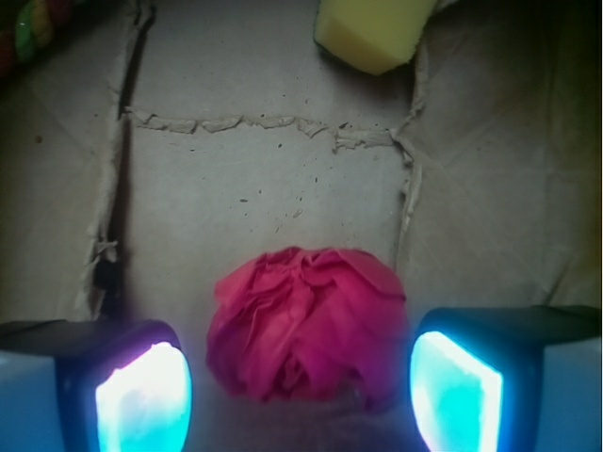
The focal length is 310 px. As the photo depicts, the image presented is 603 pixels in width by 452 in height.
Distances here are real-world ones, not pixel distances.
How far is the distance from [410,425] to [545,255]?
80 millimetres

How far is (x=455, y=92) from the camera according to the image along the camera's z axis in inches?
4.14

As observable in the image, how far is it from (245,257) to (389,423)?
8.0 centimetres

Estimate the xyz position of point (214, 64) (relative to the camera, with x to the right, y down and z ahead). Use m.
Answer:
(-0.026, -0.060, 0.111)

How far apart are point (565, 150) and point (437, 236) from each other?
5.7cm

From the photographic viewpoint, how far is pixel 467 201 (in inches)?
4.36

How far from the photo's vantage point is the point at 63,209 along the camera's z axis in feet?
0.367

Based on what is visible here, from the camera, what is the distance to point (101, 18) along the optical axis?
4.29 inches

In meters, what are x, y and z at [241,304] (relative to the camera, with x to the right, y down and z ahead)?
(-0.013, 0.021, 0.089)

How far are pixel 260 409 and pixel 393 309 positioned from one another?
0.218ft

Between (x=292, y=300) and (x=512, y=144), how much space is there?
0.319ft

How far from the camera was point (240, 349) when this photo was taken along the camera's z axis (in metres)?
0.086

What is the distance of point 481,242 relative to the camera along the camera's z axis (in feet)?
0.363

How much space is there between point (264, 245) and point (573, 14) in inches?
5.55

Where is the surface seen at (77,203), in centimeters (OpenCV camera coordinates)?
(-7.7, -0.9, 11.2)

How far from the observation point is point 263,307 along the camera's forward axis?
89 millimetres

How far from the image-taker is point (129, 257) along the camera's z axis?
0.376 feet

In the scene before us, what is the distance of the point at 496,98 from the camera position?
4.15 inches
